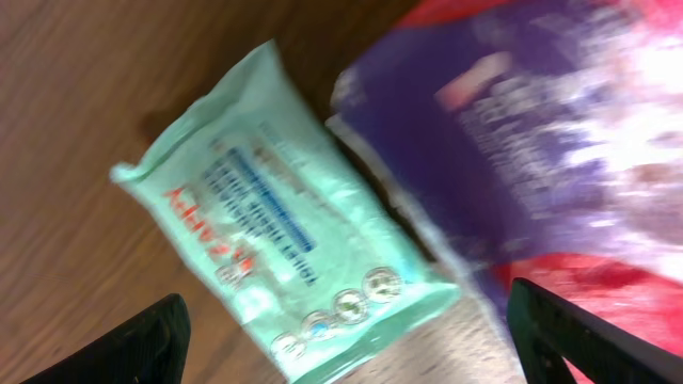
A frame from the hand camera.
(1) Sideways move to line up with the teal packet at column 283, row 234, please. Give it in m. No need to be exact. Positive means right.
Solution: -0.02
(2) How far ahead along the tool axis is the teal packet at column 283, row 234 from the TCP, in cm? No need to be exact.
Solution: 4
